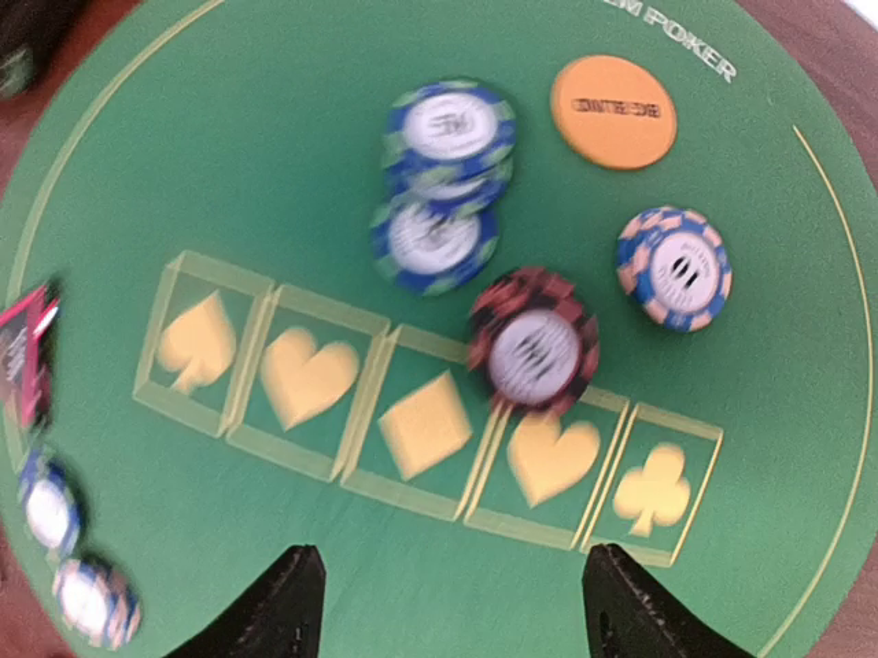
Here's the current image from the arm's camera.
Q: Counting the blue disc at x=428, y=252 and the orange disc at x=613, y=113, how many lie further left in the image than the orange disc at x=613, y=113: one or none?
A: One.
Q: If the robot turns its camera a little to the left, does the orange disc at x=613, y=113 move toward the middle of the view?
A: No.
